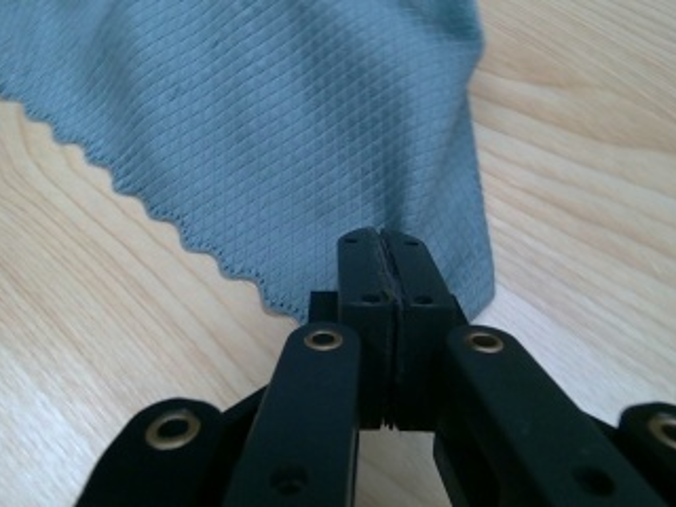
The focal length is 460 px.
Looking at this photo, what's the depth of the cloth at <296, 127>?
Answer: 11.1 centimetres
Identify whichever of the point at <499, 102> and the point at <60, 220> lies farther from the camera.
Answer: the point at <499, 102>
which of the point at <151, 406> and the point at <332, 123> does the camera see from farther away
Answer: the point at <332, 123>
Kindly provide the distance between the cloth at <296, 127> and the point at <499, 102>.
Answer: 7.5 centimetres
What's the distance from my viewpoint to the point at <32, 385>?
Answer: 10.4 centimetres
